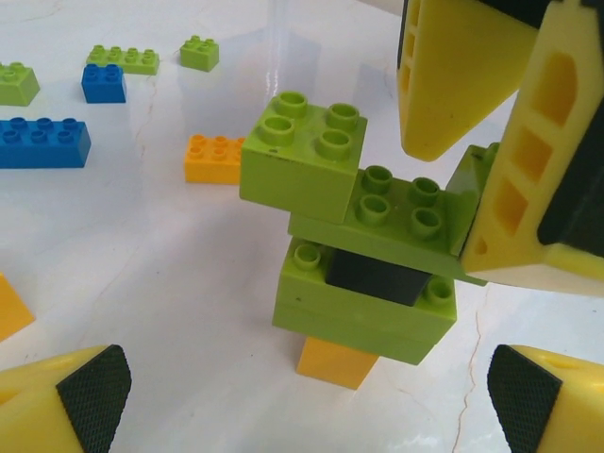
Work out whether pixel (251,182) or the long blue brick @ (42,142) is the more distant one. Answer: the long blue brick @ (42,142)
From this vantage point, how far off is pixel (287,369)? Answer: 184 millimeters
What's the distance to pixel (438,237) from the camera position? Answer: 109 millimeters
